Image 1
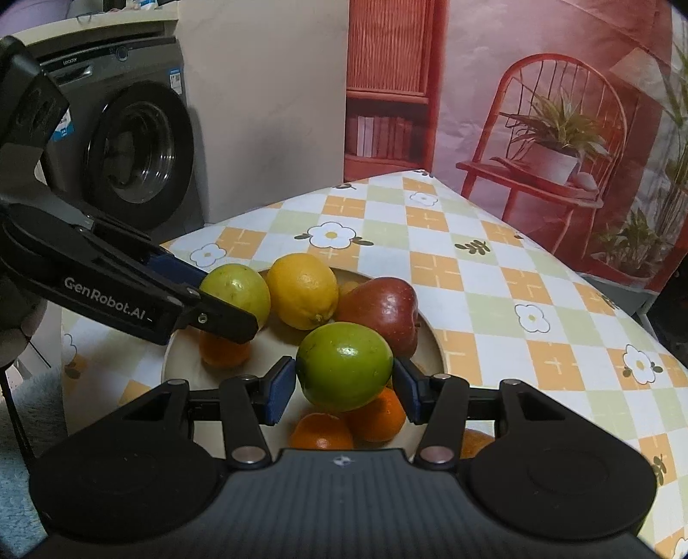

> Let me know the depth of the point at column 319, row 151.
103.4 centimeters
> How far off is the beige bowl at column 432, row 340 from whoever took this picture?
22.0 centimeters
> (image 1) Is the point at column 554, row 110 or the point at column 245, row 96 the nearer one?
The point at column 554, row 110
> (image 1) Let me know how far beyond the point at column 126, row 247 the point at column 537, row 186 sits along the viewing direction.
50.6 centimeters
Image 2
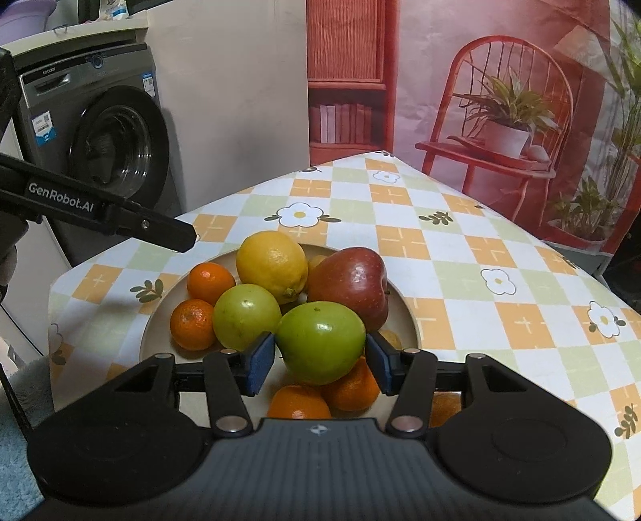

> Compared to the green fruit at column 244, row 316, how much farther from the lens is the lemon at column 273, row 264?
3.1 centimeters
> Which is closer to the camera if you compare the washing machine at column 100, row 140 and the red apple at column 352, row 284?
The red apple
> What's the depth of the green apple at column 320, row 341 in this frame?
12.4 centimeters
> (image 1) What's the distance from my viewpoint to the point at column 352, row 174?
75.2 centimeters
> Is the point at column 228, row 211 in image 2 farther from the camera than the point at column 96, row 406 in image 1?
Yep
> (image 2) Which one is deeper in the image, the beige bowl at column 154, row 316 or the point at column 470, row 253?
The point at column 470, row 253
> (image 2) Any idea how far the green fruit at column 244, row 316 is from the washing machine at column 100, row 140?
100.3 centimeters
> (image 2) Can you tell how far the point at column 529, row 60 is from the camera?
46.7 centimeters
